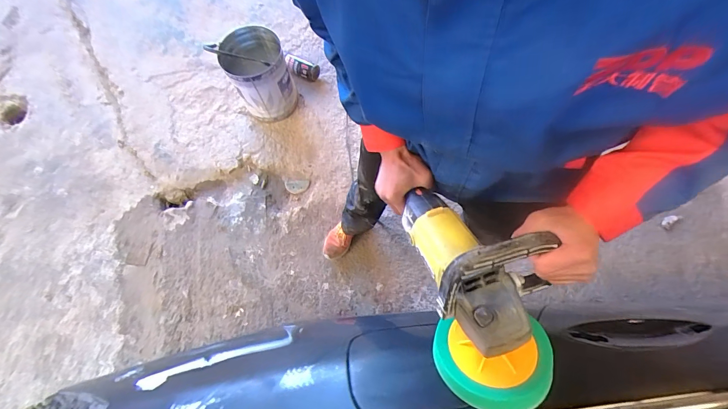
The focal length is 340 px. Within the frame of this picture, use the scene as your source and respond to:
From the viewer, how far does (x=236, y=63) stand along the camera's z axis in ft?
4.79

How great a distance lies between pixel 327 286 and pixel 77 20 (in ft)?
7.55

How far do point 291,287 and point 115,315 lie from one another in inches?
30.61

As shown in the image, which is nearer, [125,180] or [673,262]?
[673,262]

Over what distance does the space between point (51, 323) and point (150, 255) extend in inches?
18.24

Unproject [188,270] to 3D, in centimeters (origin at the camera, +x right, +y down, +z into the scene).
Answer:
(-79.4, 30.1, 152.5)

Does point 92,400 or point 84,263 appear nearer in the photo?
point 92,400

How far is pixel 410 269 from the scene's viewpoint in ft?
4.96

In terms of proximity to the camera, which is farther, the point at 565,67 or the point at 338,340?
the point at 338,340

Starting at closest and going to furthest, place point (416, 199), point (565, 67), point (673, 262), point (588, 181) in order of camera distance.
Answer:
point (565, 67) → point (588, 181) → point (416, 199) → point (673, 262)

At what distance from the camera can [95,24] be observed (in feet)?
6.75

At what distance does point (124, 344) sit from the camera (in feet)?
4.71

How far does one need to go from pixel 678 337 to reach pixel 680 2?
0.60m

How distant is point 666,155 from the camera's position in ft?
1.23

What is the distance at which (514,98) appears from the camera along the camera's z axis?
10.37 inches

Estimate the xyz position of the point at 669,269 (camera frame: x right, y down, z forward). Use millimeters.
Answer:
(1331, 281, 1468)

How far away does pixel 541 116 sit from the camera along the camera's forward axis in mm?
274

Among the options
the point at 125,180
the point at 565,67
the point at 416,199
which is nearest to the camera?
the point at 565,67

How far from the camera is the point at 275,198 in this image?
1626 mm

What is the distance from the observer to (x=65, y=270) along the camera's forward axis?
4.974 ft

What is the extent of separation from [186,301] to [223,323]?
208 mm

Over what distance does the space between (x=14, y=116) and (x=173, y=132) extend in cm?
103.0

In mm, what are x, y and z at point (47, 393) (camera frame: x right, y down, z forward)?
(-1298, 774, 1381)
